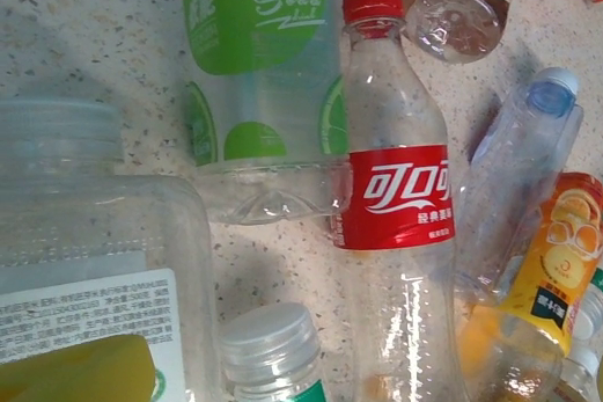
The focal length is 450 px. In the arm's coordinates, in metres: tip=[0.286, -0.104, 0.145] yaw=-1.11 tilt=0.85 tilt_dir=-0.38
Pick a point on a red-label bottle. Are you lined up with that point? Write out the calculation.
Red-label bottle: at (398, 196)
Spot straight below the gripper: (219, 301)
Offset right in the picture ≈ 0.078 m
Offset up in the picture ≈ 0.040 m
Picture right, in the arm's axes = (cos(yaw), sin(yaw)) = (cos(-1.11), sin(-1.11)) = (0.445, -0.896)
Picture up, in the arm's axes = (-sin(yaw), cos(yaw)) = (0.896, 0.445)
Move = offset right · picture right + offset up · picture up = 0.078 · (0.445, -0.896) + 0.040 · (0.896, 0.445) = (0.071, -0.052) m
New position = tip + move = (0.286, -0.104) + (0.071, -0.052) = (0.357, -0.156) m
Distance to move = √(0.071² + (-0.052)²) = 0.088 m
Lined up (within 0.02 m)? 0.088 ≥ 0.02, so no
